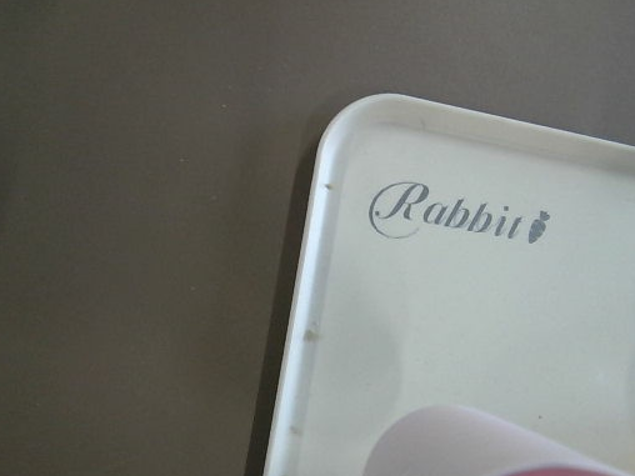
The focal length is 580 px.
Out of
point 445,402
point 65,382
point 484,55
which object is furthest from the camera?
point 484,55

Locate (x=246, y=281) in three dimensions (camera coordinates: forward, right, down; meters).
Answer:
(0.254, -0.031, 0.019)

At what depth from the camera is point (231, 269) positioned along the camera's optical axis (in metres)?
0.253

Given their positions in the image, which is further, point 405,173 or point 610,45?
point 610,45

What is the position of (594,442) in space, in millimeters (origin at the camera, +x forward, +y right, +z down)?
(270, 131, 97)

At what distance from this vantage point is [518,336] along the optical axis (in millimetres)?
269

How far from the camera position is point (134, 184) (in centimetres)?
25.1

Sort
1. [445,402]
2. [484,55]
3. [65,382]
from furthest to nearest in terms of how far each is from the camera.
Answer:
1. [484,55]
2. [445,402]
3. [65,382]

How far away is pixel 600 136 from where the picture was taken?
289mm

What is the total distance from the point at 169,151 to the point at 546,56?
0.189 metres

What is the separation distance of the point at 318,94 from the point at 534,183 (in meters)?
0.112

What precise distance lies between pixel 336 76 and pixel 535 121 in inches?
3.96

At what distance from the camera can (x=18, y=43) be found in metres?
0.249

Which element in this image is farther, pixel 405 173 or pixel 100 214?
pixel 405 173

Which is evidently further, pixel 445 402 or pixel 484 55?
pixel 484 55

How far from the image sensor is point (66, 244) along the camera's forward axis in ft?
0.801

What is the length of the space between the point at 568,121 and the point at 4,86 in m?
0.259

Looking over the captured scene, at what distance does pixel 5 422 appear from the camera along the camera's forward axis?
233 millimetres

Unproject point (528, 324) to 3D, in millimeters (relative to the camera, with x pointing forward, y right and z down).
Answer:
(271, 99, 41)

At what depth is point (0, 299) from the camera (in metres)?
0.238

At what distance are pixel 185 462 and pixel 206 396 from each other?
2.8 cm

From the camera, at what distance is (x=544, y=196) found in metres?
0.279

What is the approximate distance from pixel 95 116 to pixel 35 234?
5.5 cm
